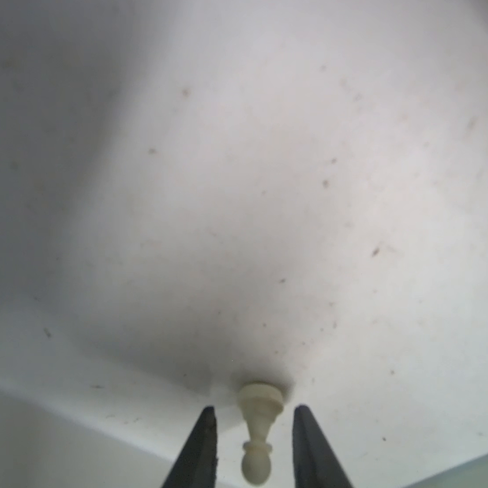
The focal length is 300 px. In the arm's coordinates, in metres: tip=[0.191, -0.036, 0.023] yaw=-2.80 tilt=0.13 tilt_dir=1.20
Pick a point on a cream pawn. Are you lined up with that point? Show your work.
Cream pawn: at (256, 429)
Where the gripper would land: (251, 426)
Error right in the picture ≈ 0.001 m
Error up in the picture ≈ 0.001 m
Picture right, in the arm's axes = (cos(yaw), sin(yaw)) = (cos(-2.80), sin(-2.80)) = (-0.942, -0.335)
Picture up, in the arm's axes = (-sin(yaw), cos(yaw)) = (0.335, -0.942)
Move = error right × picture right + error up × picture up = 0.001 × (-0.942, -0.335) + 0.001 × (0.335, -0.942) = (-0.001, -0.001) m
Target = tip + move = (0.191, -0.036) + (-0.001, -0.001) = (0.190, -0.037) m
Length of the move = √((-0.001)² + (-0.001)²) = 0.001 m
Lined up (within 0.02 m)? 0.001 < 0.02, so yes
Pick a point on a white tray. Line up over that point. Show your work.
White tray: at (287, 172)
Where the gripper would land: (251, 426)
Error right in the picture ≈ 0.006 m
Error up in the picture ≈ 0.073 m
Picture right, in the arm's axes = (cos(yaw), sin(yaw)) = (cos(-2.80), sin(-2.80)) = (-0.942, -0.335)
Picture up, in the arm's axes = (-sin(yaw), cos(yaw)) = (0.335, -0.942)
Move = error right × picture right + error up × picture up = 0.006 × (-0.942, -0.335) + 0.073 × (0.335, -0.942) = (0.019, -0.071) m
Target = tip + move = (0.191, -0.036) + (0.019, -0.071) = (0.210, -0.107) m
Length of the move = √(0.019² + (-0.071)²) = 0.073 m
Lined up before the move (within 0.02 m)? 0.073 ≥ 0.02, so no
